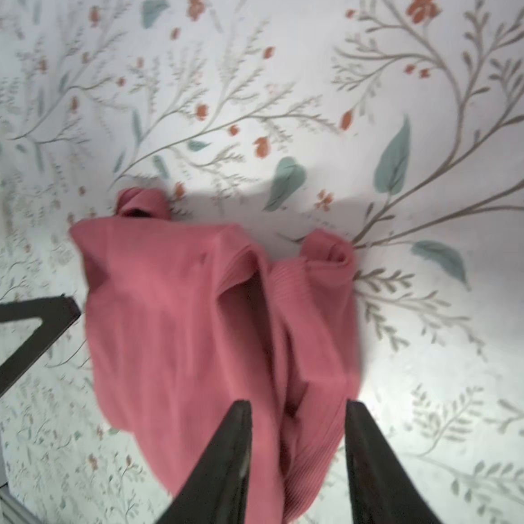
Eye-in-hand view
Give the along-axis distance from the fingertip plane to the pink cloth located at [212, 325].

Close to 6 centimetres.

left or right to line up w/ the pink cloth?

Should be left.

